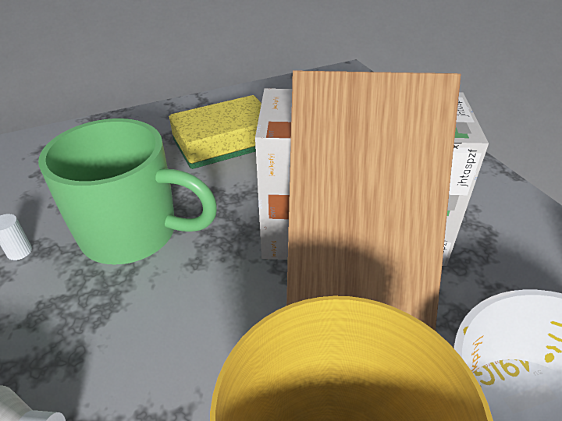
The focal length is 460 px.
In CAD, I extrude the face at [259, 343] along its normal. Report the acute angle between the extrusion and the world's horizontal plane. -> 3°
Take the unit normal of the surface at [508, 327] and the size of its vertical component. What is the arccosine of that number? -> 77°
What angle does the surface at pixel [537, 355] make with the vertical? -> 18°
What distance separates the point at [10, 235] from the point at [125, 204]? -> 10 cm
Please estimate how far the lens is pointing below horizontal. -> 42°
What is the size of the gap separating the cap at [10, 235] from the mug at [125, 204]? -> 3 cm
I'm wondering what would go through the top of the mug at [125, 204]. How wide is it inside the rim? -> 7 cm
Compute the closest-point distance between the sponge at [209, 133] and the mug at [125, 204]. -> 5 cm
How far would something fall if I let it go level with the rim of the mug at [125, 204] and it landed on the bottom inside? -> 7 cm
